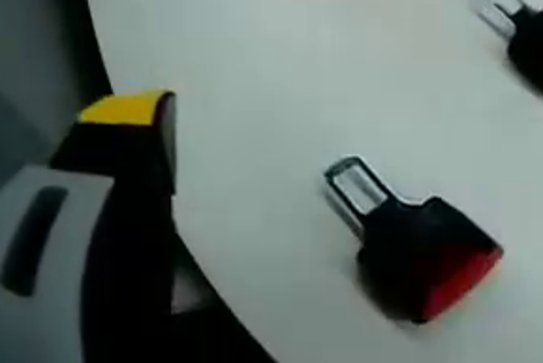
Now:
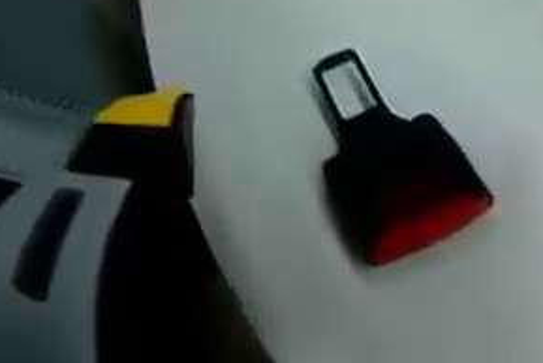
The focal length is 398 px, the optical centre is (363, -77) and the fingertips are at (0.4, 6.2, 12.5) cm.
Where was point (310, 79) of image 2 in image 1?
[323, 185]
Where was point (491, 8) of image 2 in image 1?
[460, 102]
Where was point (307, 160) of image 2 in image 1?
[339, 256]
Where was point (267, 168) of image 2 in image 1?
[302, 265]
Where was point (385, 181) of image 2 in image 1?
[420, 257]
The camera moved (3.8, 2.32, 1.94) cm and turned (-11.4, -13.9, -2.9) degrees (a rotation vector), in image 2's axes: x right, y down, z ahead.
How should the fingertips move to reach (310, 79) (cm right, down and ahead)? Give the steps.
Same point in image 1: (323, 185)
Lens distortion: too large to triangulate
Estimated depth: about 16.6 cm
Right of the camera: about -2.3 cm
Down from the camera: about 7.0 cm
From the fingertips = (right, down, depth) - fingertips = (-2.3, 7.0, 16.6) - (0.4, 6.2, 12.5) = (-2.7, 0.8, 4.1) cm
Between the fingers? no
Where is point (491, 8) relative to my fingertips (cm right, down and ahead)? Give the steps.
Same point in image 1: (460, 102)
Lens distortion: significant, but it mostly cancels in the depth
With the camera's turn undone = (460, 102) rotated by (11.4, 13.9, 2.9) degrees = (552, 32)
Shift in x = 552 - 491 = 61 px
Pixels from centre = 552 - 363 = 189 px
Depth = (focal length * move right - pixels from centre * move ahead) / shift = (398 * 3.8 - 189 * 1.94) / 61 = (1512.4 - 366.66) / 61 = 1145.74 / 61 = 18.8 cm
Right of the camera: about 6.4 cm
Down from the camera: about 4.2 cm
From the fingertips = (right, down, depth) - fingertips = (6.4, 4.2, 18.8) - (0.4, 6.2, 12.5) = (6.0, -2.0, 6.3) cm
Between the fingers? no
